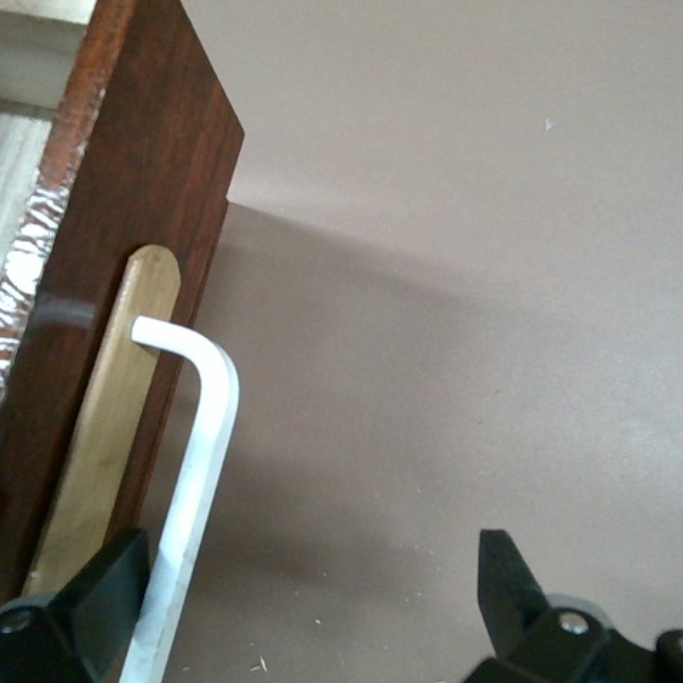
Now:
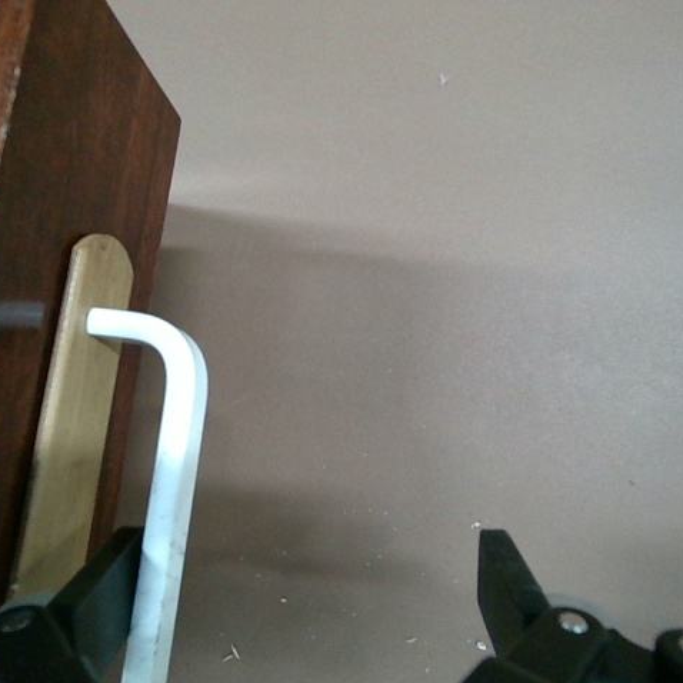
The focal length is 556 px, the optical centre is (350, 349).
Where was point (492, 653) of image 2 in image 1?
on the gripper
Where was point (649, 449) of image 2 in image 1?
out of view
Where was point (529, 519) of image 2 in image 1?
[591, 594]
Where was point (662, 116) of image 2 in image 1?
out of view
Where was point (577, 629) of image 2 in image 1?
on the gripper
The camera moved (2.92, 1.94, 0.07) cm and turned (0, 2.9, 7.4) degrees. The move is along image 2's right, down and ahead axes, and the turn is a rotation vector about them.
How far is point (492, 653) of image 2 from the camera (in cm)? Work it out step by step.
Match in image 1: it moves with the camera, so can't triangulate
Depth by eye ~ 26.3 cm
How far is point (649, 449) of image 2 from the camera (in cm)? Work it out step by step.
Match in image 1: out of view, so can't triangulate
Depth by eye ~ 26.9 cm
